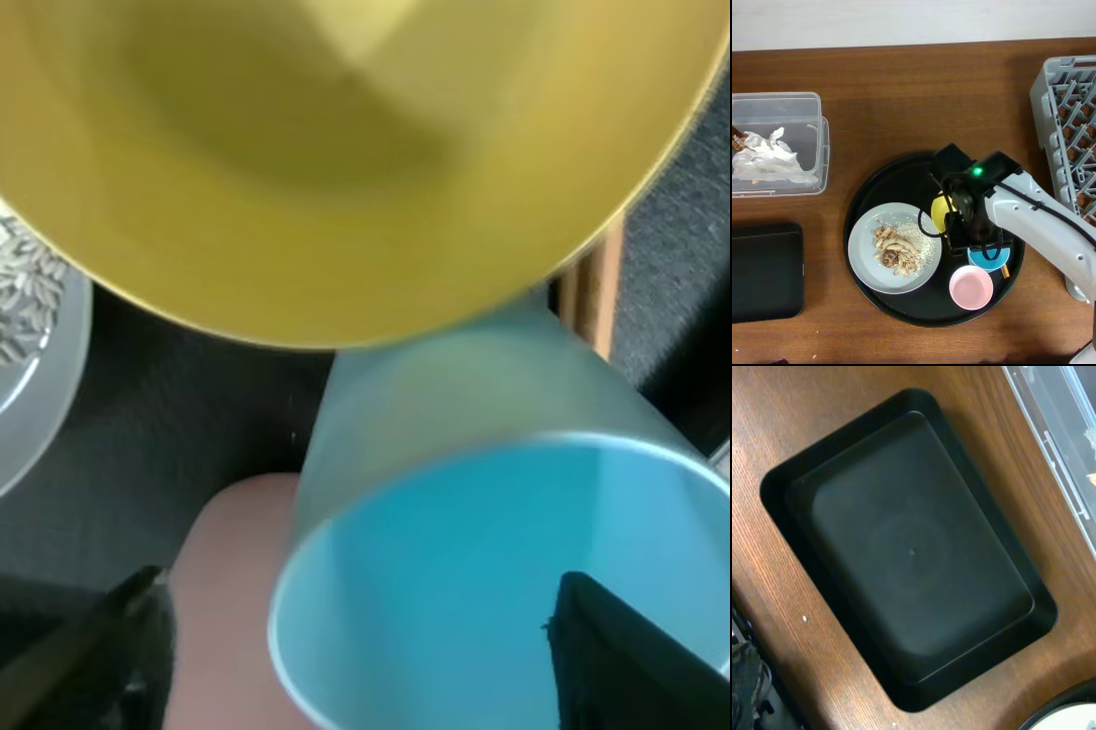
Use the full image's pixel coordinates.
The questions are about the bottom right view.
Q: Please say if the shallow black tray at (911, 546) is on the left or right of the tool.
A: left
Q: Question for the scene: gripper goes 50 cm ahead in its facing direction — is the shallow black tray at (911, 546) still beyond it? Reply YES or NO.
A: NO
